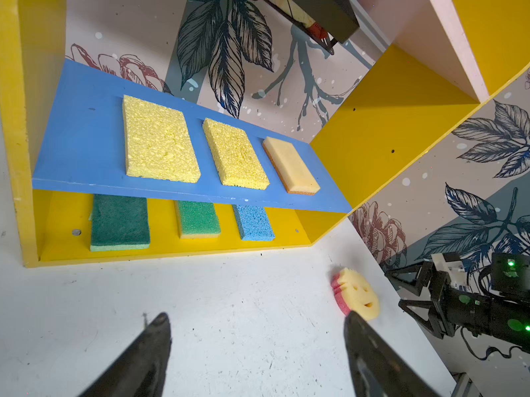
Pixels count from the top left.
Query: Operator question: how far should I jog the arm left/right and up/down to center on the blue board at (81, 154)?
Result: left by 168 mm, then up by 22 mm
Query: How far must I translate sideways so my jaws align with the blue sponge?
Result: left by 8 mm
